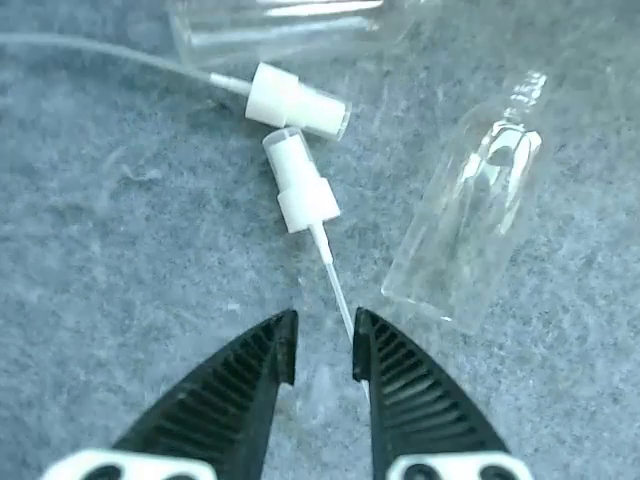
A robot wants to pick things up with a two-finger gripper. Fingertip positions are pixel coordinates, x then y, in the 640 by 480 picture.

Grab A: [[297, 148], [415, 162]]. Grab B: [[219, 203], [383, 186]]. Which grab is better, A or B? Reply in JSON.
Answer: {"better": "B", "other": "finger_hits_object"}

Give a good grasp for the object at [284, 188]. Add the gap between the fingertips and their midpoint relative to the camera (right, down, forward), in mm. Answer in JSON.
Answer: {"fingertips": [[236, 169], [357, 182]], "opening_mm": 52, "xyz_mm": [-14, -27, 193]}

